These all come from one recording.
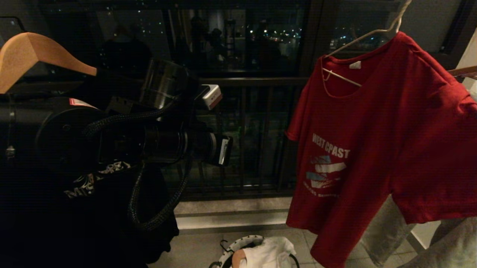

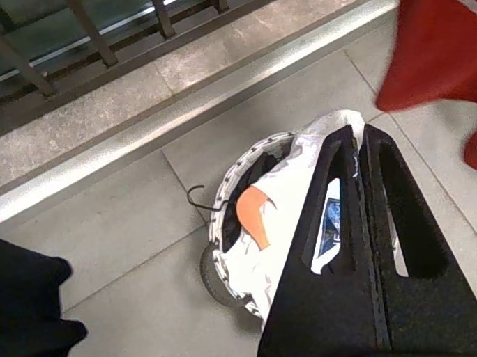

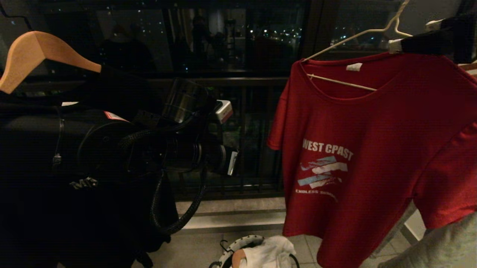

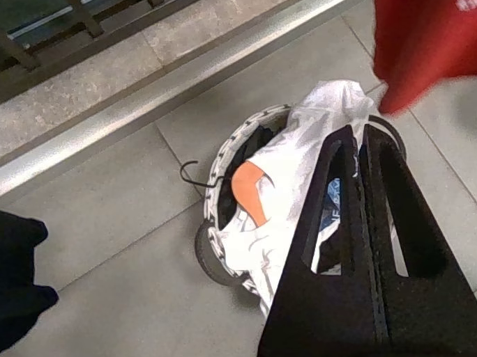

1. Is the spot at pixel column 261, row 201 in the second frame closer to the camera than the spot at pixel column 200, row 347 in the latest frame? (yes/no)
Yes
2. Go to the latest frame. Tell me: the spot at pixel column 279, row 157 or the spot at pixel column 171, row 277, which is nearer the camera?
The spot at pixel column 279, row 157
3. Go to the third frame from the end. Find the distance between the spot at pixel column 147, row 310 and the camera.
Approximately 108.2cm
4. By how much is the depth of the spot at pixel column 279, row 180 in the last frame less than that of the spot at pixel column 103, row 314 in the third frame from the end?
26.0cm
